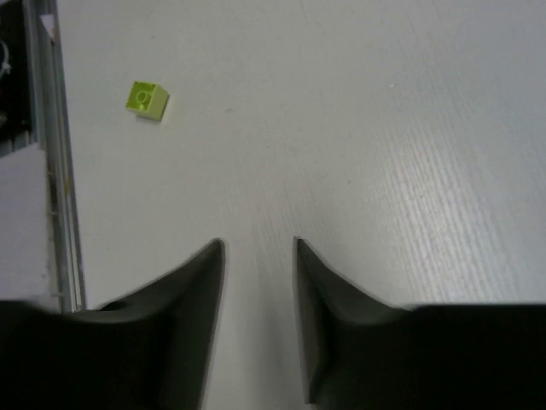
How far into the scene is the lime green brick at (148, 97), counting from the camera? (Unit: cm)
34.2 cm
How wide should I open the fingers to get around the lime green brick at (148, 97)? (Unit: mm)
38 mm
